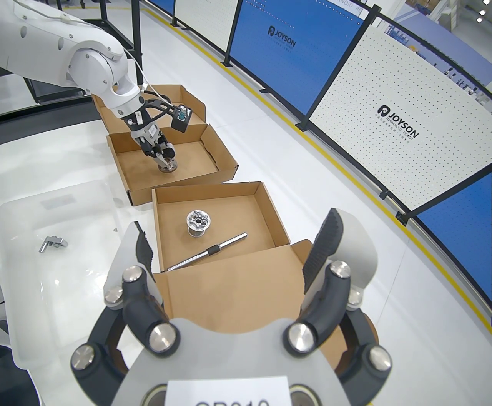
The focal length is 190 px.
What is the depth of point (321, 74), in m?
1.651
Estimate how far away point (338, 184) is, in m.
1.466
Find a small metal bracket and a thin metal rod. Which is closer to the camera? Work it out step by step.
Small metal bracket: pixel (53, 243), depth ≈ 37.3 cm
Thin metal rod: pixel (209, 250), depth ≈ 45.3 cm
Depths: 37.3 < 45.3
Closer: small metal bracket
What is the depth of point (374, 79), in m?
1.421
